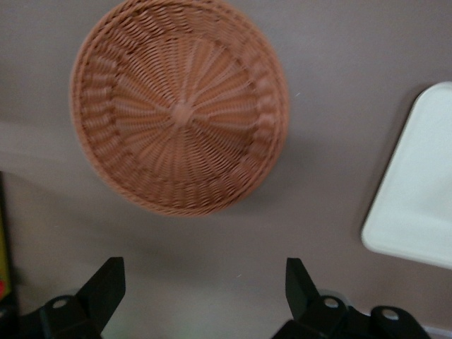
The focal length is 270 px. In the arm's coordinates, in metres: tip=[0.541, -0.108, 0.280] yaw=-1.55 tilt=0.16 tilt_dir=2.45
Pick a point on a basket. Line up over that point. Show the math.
Basket: at (180, 106)
Where the gripper would land: (236, 158)
Gap right in the image ~ -0.082 m
Gap up in the image ~ 0.077 m
Image right, in the arm's axes = (cos(yaw), sin(yaw)) = (cos(-1.55), sin(-1.55)) = (0.021, -1.000)
Image up, in the arm's axes = (-sin(yaw), cos(yaw)) = (1.000, 0.021)
Move = gap right * image right + gap up * image up = -0.082 * (0.021, -1.000) + 0.077 * (1.000, 0.021) = (0.075, 0.084) m
Goal = tip + move = (0.541, -0.108) + (0.075, 0.084) = (0.616, -0.024) m
Distance to move = sqrt(0.075**2 + 0.084**2) = 0.113 m
Lined up before moving (within 0.02 m)? 0.113 >= 0.02, so no
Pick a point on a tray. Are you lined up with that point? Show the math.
Tray: at (416, 191)
Where the gripper would land: (236, 158)
Gap right in the image ~ 0.274 m
Gap up in the image ~ -0.052 m
Image right, in the arm's axes = (cos(yaw), sin(yaw)) = (cos(-1.55), sin(-1.55)) = (0.021, -1.000)
Image up, in the arm's axes = (-sin(yaw), cos(yaw)) = (1.000, 0.021)
Move = gap right * image right + gap up * image up = 0.274 * (0.021, -1.000) + (-0.052) * (1.000, 0.021) = (-0.046, -0.275) m
Goal = tip + move = (0.541, -0.108) + (-0.046, -0.275) = (0.495, -0.383) m
Distance to move = sqrt((-0.046)**2 + (-0.275)**2) = 0.279 m
Lined up (within 0.02 m)? 0.279 >= 0.02, so no
